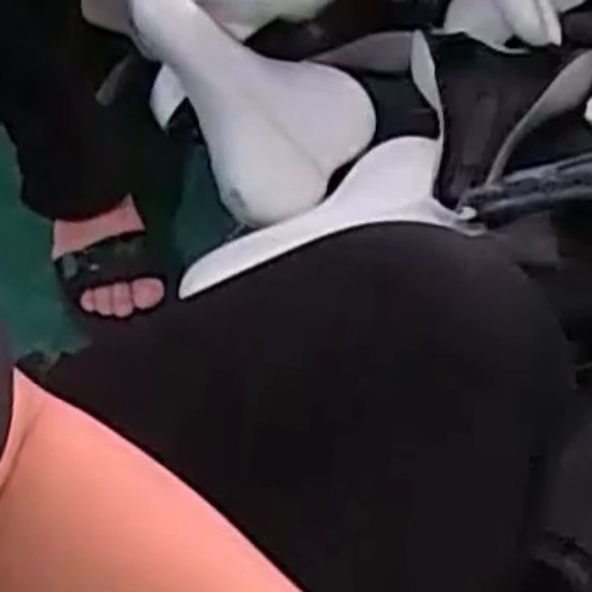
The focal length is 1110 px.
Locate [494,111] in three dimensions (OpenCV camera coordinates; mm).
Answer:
(167, -156, 936)

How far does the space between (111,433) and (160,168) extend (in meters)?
0.672

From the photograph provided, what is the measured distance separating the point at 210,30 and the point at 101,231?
18.8 centimetres

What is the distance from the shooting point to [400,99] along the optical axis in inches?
40.34

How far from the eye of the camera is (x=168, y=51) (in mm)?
938

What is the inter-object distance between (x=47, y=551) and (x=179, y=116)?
69.1 centimetres

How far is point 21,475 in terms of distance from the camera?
1.142 ft

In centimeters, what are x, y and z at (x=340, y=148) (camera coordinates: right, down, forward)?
(3.8, -12.8, 95.4)

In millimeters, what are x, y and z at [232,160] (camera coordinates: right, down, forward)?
(-57, -123, 996)

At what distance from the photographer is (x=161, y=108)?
99.1 cm

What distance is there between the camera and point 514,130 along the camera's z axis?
90.5 cm

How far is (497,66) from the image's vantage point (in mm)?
954

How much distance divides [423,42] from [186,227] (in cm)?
28.2

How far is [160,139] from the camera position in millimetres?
1015

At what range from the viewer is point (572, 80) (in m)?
0.867

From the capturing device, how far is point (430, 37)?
0.944m

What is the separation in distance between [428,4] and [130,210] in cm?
35.6
